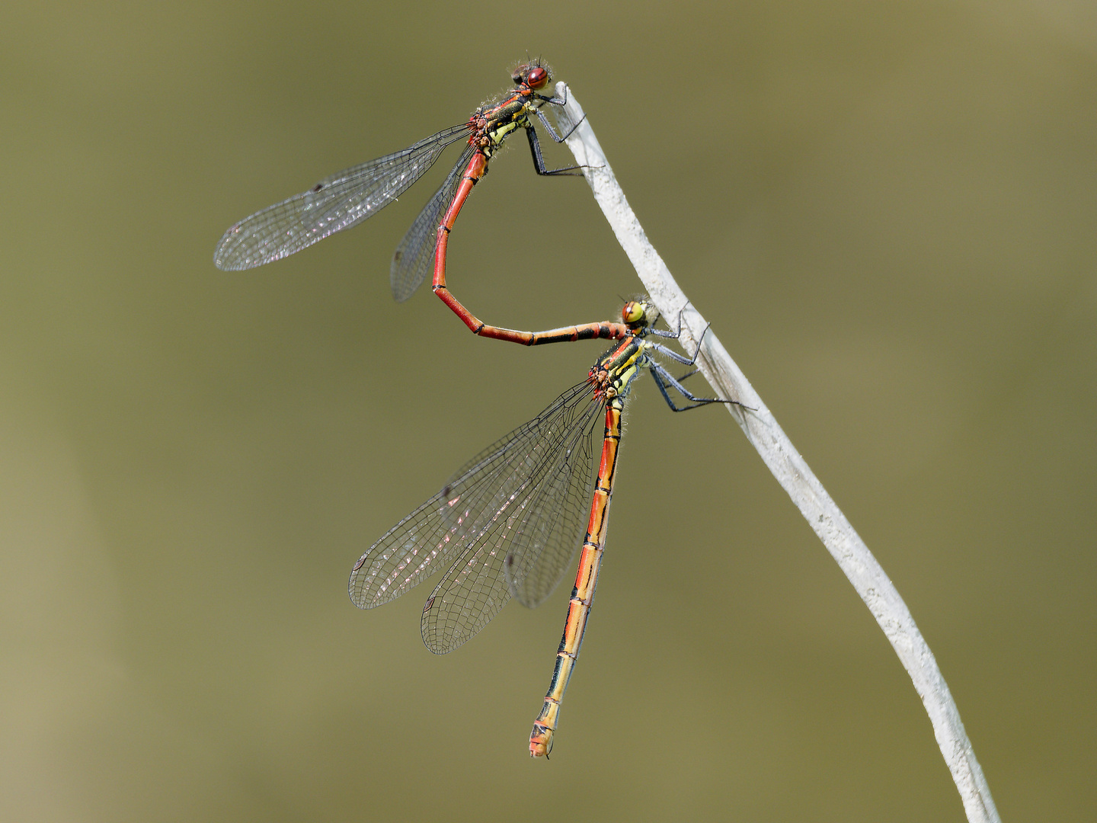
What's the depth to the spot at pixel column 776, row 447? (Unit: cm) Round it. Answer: 5
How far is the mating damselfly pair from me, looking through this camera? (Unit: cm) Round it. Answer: 7
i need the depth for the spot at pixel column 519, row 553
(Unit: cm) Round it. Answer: 7
